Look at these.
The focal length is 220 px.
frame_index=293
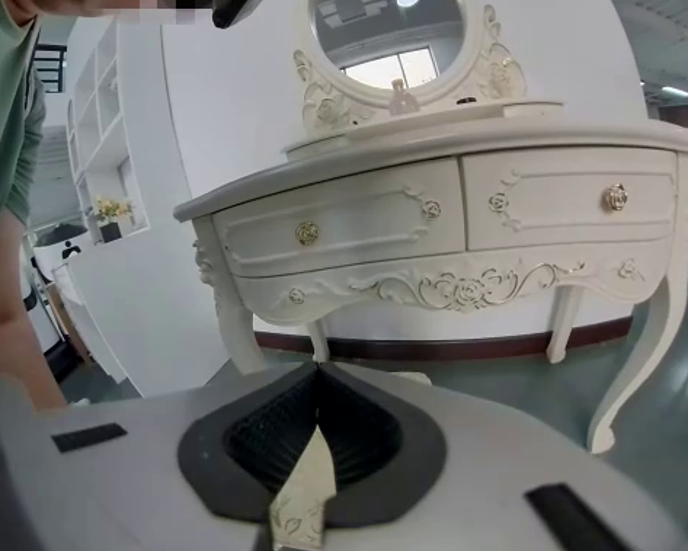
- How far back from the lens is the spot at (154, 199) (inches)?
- Around 24.7 inches
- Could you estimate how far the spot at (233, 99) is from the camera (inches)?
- Around 17.5 inches
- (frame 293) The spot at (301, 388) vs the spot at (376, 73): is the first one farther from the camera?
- No
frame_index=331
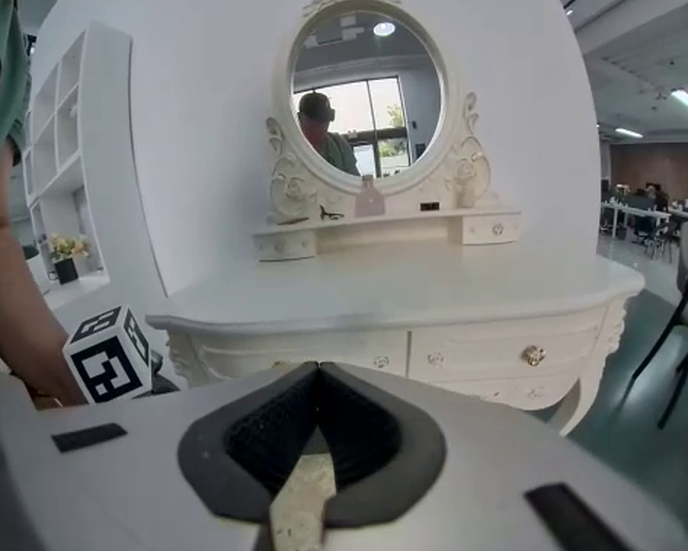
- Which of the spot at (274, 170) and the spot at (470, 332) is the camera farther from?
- The spot at (274, 170)
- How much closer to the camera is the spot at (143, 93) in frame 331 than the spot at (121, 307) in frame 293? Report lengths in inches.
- 8.6 inches
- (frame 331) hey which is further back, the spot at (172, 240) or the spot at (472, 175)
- The spot at (172, 240)
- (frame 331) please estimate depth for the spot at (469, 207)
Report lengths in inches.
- Around 18.9 inches
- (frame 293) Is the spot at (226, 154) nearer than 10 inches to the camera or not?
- No
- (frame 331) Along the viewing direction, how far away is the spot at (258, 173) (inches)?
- Around 18.9 inches
